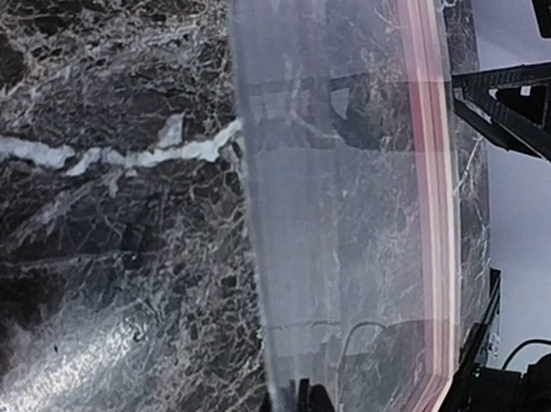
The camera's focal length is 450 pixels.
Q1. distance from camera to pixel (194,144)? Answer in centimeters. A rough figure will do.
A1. 14 centimeters, roughly.

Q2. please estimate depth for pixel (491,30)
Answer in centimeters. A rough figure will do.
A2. Maybe 51 centimeters.

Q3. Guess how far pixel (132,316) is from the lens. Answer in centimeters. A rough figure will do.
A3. It's about 13 centimeters away.

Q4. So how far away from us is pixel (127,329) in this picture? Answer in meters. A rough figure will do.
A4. Its depth is about 0.13 meters.

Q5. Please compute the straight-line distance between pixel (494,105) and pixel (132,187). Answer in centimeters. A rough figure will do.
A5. Somewhere around 22 centimeters.

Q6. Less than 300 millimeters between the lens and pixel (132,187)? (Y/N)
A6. Y.

